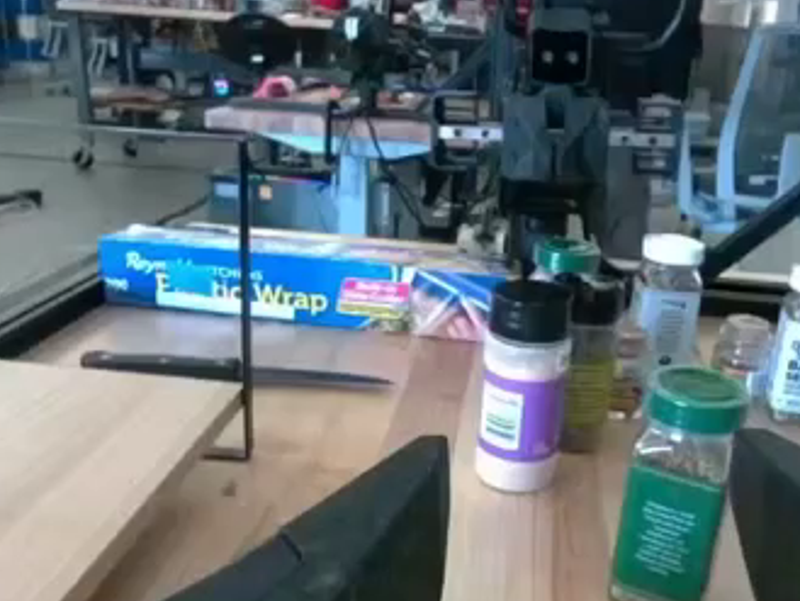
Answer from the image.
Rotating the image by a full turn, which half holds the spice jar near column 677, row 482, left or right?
right
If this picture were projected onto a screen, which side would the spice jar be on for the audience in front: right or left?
right
